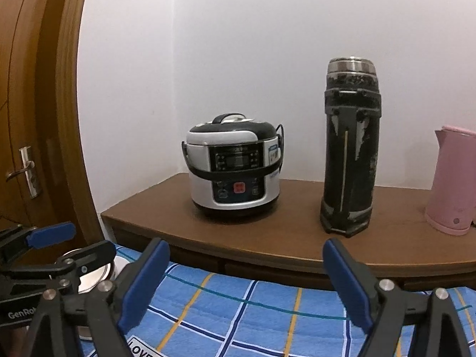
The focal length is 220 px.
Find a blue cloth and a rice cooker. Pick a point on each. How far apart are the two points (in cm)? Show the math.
Blue cloth: pixel (234, 336), depth ≈ 24.2 cm
Rice cooker: pixel (234, 152), depth ≈ 41.1 cm
Offset across the image ≈ 26.6 cm
Depth offset = 41.1 - 24.2 = 16.9 cm
Distance = √(offset across the image² + depth offset²) = √(26.6² + 16.9²) = 31.5 cm
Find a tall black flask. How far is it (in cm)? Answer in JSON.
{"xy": [352, 99], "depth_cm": 30.9}
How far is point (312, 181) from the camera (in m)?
0.69
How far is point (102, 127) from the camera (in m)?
0.49
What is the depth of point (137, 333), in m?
0.23
